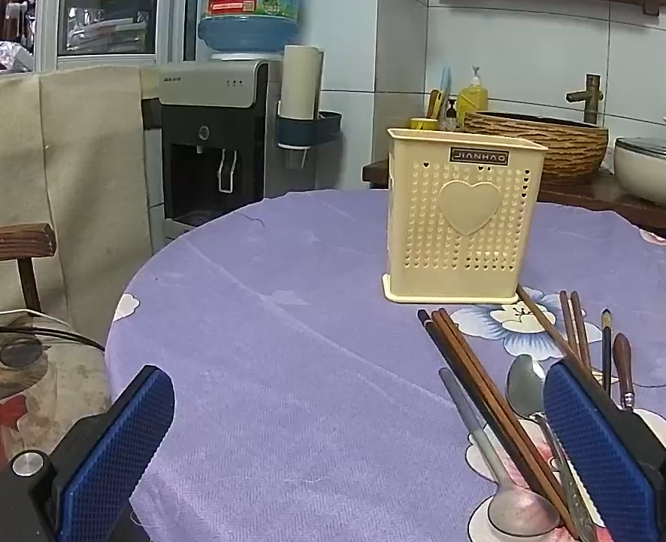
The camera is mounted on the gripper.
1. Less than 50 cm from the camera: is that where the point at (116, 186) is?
No
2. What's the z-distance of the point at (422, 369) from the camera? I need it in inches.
Maybe 13.0 in.
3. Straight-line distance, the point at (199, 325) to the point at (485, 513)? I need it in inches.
About 10.6 in.
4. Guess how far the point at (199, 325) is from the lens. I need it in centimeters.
The point at (199, 325) sits about 37.9 cm away.
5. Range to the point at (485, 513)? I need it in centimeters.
That's 20.6 cm.
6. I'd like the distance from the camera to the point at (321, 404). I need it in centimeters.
The depth is 29.3 cm.
